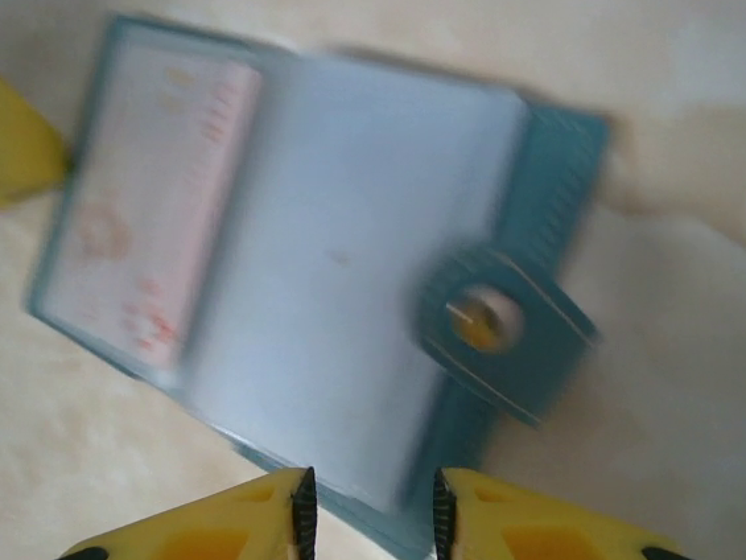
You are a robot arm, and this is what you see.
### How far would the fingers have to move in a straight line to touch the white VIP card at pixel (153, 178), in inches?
4

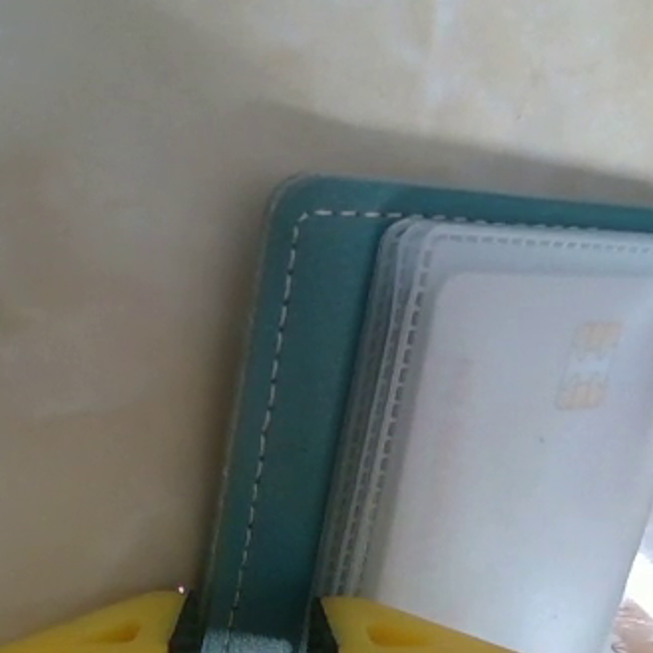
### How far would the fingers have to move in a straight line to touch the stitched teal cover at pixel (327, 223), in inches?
2

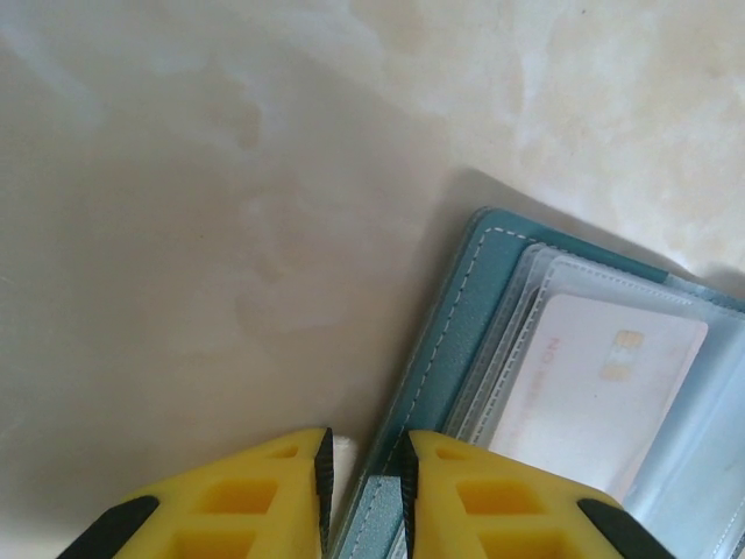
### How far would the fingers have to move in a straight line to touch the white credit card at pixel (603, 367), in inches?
2

